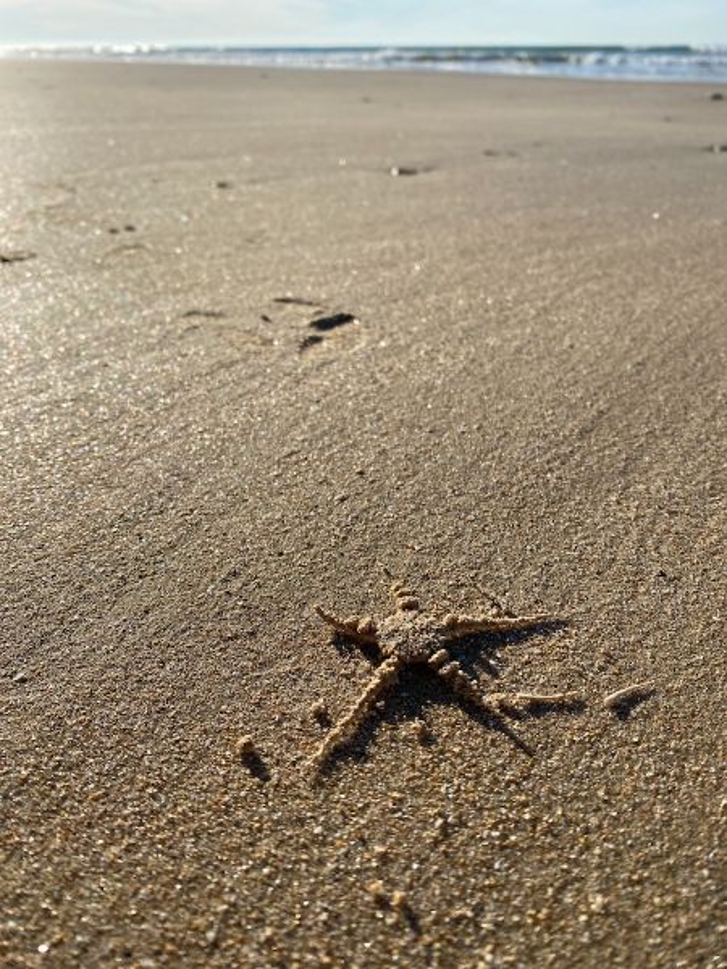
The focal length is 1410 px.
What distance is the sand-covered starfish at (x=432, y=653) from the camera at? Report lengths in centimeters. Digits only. 45.9
